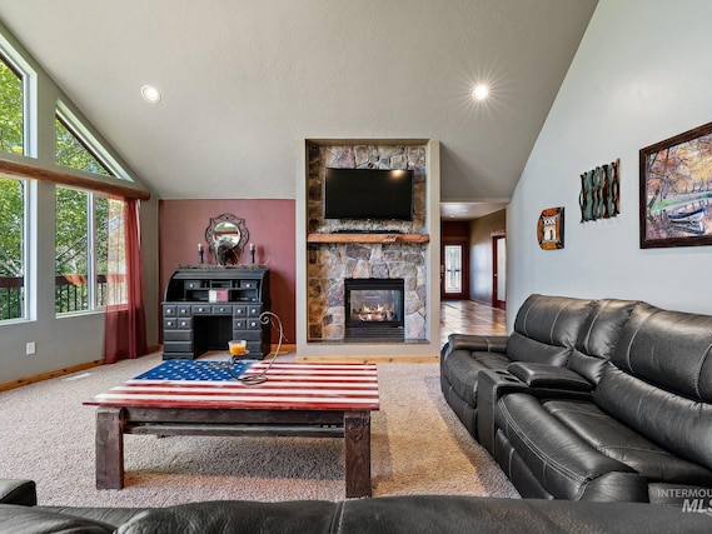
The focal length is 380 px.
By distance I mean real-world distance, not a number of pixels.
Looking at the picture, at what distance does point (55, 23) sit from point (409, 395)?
193 inches

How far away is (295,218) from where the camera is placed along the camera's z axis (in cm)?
503

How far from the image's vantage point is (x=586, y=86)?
3.54m

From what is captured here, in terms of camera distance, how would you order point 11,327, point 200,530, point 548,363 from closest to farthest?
point 200,530, point 548,363, point 11,327

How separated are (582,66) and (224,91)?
11.8ft

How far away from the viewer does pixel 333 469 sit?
2222mm

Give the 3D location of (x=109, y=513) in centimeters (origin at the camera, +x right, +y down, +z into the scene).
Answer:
(-51, 51, 76)

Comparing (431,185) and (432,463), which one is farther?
(431,185)

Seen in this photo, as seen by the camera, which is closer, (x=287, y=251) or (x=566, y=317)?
(x=566, y=317)

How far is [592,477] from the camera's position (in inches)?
52.0

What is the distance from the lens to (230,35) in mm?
3577

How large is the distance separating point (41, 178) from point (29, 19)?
1.49 m

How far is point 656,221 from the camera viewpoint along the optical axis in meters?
2.65

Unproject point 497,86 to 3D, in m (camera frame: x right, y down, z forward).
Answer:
(1.53, -1.95, 4.10)

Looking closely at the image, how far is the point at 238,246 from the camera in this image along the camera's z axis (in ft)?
17.5

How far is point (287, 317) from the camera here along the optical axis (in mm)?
5370

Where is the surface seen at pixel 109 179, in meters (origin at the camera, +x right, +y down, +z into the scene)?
(-3.06, -1.09, 4.58)

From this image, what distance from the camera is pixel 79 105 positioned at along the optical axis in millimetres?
4253

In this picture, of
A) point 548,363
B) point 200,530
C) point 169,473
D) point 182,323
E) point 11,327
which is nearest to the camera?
point 200,530

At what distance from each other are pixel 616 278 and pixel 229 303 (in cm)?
407

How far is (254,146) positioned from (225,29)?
4.45ft

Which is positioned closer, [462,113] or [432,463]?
[432,463]

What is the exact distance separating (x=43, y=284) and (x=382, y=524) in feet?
15.6
